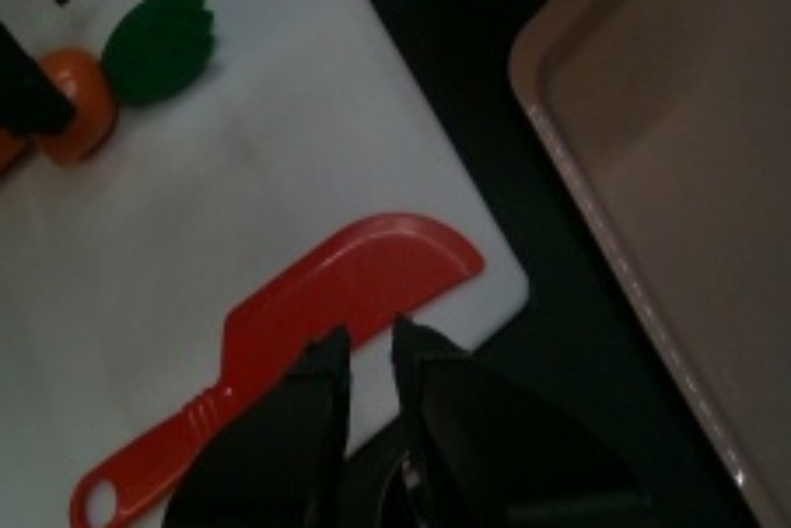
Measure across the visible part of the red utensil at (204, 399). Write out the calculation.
Actual size ≈ 18.2 cm
Opposite edges: (73, 495), (444, 225)
Apparent size = √((444 - 73)² + (495 - 225)²) = 459 px
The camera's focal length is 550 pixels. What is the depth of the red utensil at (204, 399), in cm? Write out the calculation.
Distance from the camera = focal length × actual size / apparent size = 550 × 18.2 / 459 = 21.8 cm
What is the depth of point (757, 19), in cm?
21.5
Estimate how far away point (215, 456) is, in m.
0.087
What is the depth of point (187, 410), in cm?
23.5
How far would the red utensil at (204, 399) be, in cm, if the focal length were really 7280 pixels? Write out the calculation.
Distance from the camera = focal length × actual size / apparent size = 7280 × 18.2 / 459 = 288.7 cm
